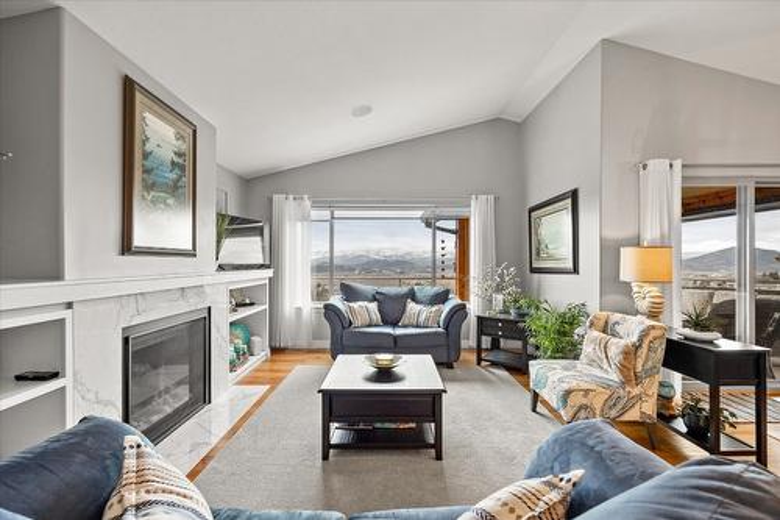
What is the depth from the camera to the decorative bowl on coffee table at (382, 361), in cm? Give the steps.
Edges: (366, 358), (401, 359)
Physical size parallel to the image plane ≈ 25.0 cm
Size in pixels = sqrt((401 - 366)^2 + (359 - 358)^2) = 35 px
Focal length ≈ 440 px
Distance = focal length * physical size / size in pixels = 440 * 25.0 / 35 = 314.3 cm
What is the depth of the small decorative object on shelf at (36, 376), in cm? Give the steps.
Edges: (14, 376), (59, 376)
Physical size parallel to the image plane ≈ 20.7 cm
Size in pixels = 59 - 14 = 45 px
Distance = focal length * physical size / size in pixels = 440 * 20.7 / 45 = 202.4 cm
